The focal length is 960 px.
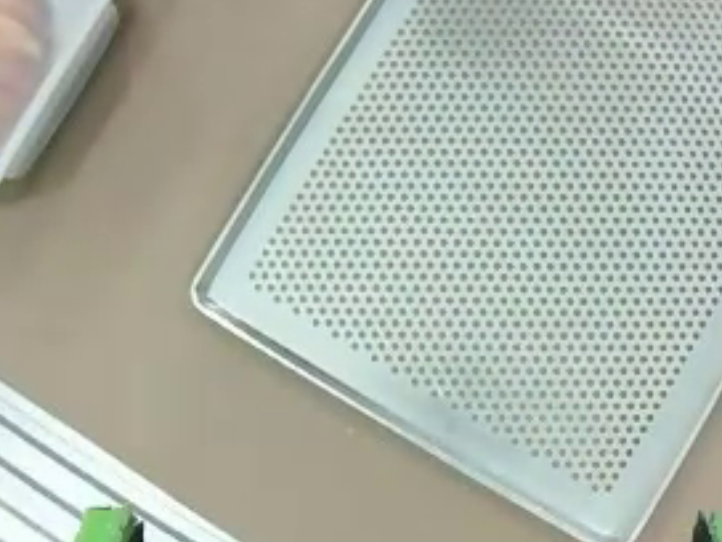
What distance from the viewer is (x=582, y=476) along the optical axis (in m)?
0.555

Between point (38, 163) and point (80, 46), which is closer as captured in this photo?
point (80, 46)

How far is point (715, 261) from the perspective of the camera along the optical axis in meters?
0.558

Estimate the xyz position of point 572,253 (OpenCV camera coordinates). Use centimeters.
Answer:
(12.7, -1.0, 56.8)

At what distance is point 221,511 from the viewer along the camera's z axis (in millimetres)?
580

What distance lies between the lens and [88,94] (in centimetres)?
61.2

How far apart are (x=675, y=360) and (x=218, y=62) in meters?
0.341

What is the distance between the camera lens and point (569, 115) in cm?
57.6

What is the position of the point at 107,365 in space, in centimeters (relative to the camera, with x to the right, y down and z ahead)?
(-16.1, 6.0, 59.5)

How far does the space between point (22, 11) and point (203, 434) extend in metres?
0.302

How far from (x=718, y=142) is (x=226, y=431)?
13.92 inches

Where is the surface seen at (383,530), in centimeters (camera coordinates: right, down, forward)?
(1.3, 15.7, 56.8)

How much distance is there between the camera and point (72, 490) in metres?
0.736

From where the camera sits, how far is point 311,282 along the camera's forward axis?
22.98 inches

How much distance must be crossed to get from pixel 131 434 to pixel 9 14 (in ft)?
0.933

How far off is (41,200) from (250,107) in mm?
152

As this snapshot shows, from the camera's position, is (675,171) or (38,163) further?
(38,163)

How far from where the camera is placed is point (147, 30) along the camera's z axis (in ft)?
2.005

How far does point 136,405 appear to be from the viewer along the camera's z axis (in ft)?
1.938

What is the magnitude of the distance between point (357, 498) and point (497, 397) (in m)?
0.105

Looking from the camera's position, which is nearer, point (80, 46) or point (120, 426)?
point (80, 46)
